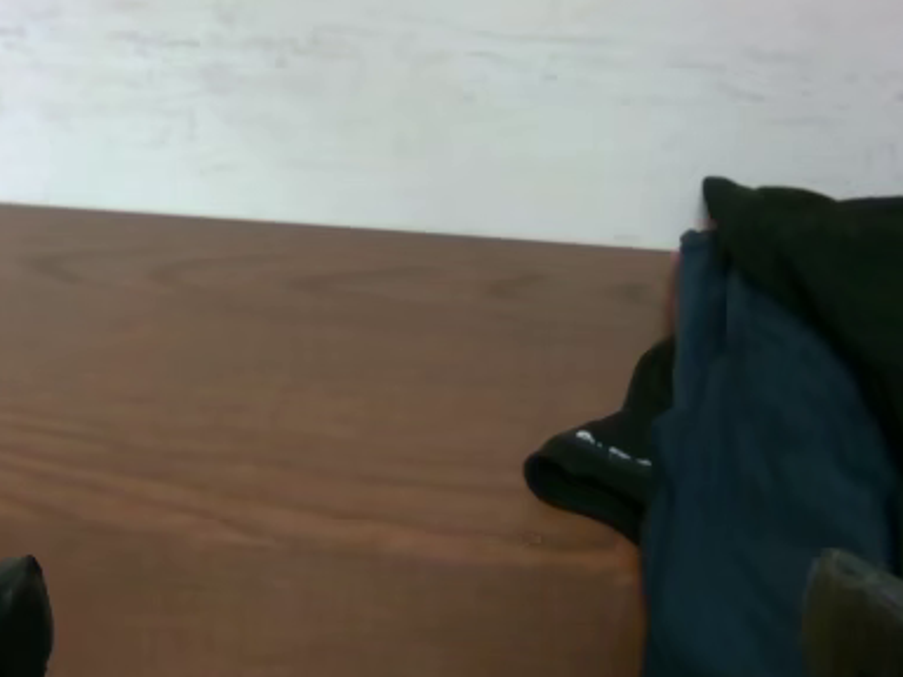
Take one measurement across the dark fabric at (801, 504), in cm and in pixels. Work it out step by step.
Actual span ≈ 9.2 cm
Endpoints: (657, 496), (892, 509)
Span in pixels = sqrt((892 - 657)^2 + (509 - 496)^2) = 235 px
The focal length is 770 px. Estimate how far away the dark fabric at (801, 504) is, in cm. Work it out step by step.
Depth = focal length * actual span / span in pixels = 770 * 9.2 / 235 = 30.1 cm
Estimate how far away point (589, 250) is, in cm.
59.9
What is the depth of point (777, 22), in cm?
51.2
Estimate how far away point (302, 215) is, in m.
0.626
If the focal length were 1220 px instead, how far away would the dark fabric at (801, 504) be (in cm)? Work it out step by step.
Depth = focal length * actual span / span in pixels = 1220 * 9.2 / 235 = 47.8 cm
